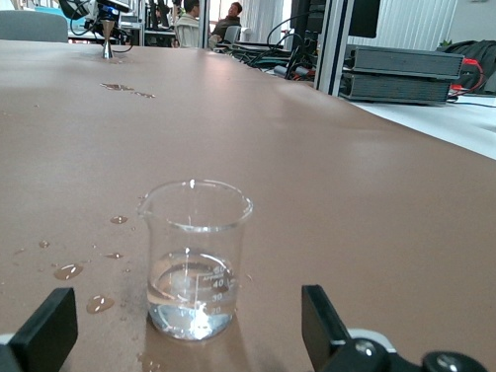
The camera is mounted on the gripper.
How far does the cup near 179,273 extend at its longest? Give it in cm. No need to be exact. Just the number. -> 8
Does the cup near 179,273 have a width larger than 6.2 cm? Yes or no? -> no
Find the depth of the cup near 179,273. Give it in cm. No need to be exact. Just the number. -> 17
